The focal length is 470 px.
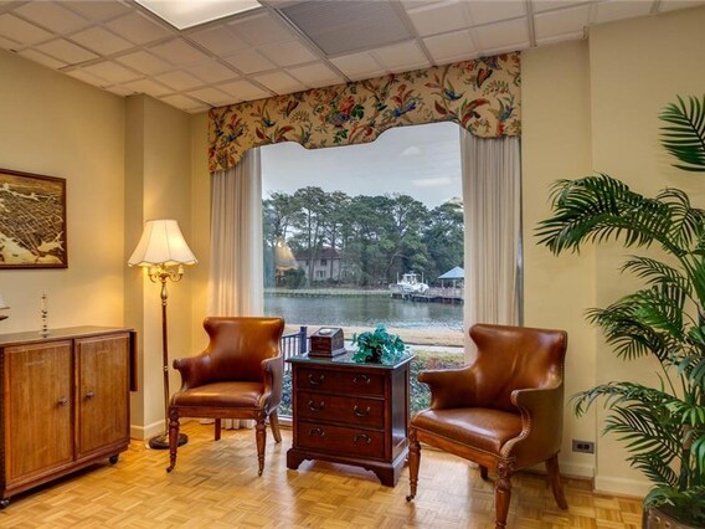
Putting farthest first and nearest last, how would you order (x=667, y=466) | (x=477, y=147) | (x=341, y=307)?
(x=341, y=307)
(x=477, y=147)
(x=667, y=466)

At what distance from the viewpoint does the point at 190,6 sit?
260cm

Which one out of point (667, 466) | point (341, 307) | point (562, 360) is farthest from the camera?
point (341, 307)

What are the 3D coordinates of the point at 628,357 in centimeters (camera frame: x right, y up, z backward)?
(159, -53, -277)

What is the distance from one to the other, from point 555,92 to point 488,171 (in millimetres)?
646

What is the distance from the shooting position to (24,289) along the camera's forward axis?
3.14m

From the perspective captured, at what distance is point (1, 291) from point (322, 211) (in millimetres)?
2360

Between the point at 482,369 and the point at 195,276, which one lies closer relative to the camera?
the point at 482,369

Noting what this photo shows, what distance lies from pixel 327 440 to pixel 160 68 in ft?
9.24

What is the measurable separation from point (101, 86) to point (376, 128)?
7.11 feet

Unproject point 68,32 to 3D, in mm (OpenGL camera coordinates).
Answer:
(-1714, 1398, -2811)

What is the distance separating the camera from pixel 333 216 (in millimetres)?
4036

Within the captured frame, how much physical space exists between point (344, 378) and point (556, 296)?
4.88 feet

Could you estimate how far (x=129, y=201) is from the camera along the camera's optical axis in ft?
12.7

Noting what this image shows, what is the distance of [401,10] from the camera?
8.67ft

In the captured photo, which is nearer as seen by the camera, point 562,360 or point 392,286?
point 562,360

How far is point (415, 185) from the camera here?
146 inches

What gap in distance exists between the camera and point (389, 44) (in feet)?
9.94

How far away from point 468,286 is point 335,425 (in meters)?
1.32

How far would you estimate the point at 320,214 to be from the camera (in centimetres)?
408

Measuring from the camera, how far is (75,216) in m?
3.50

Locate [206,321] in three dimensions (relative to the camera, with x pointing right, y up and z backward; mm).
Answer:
(-1152, -446, -3699)
